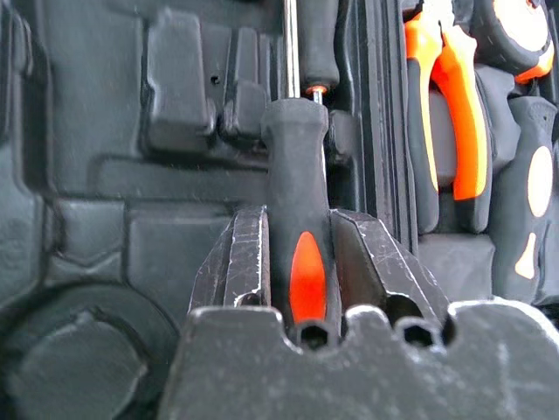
the spot at pixel x=242, y=32 observed depth: 13 cm
the spot at pixel x=467, y=198 observed depth: 17 cm
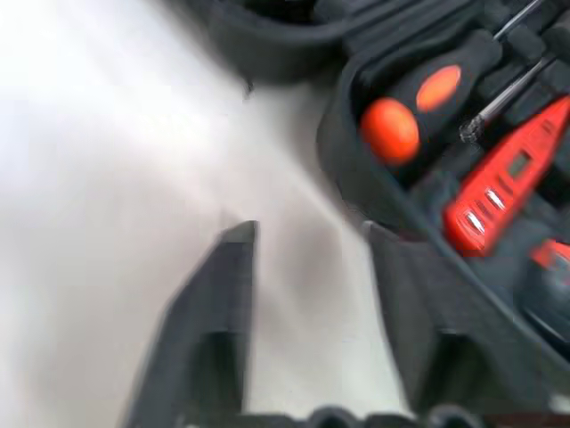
the spot at pixel x=394, y=84 observed depth: 12 cm
the spot at pixel x=253, y=169 observed depth: 12 cm
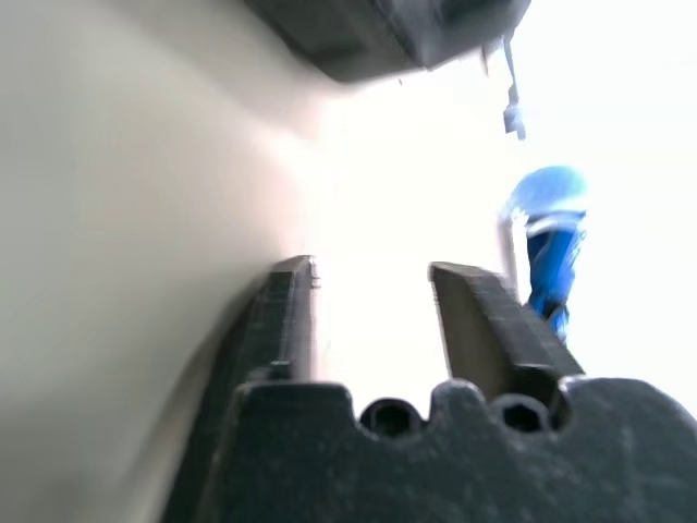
the spot at pixel x=272, y=266 observed depth: 11 cm
the spot at pixel x=34, y=53 observed depth: 7 cm
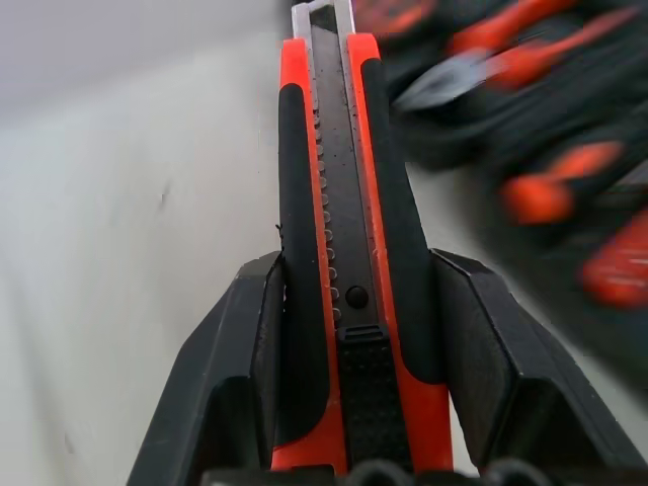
the spot at pixel x=614, y=261 observed depth: 14 cm
the spot at pixel x=550, y=182 observed depth: 15 cm
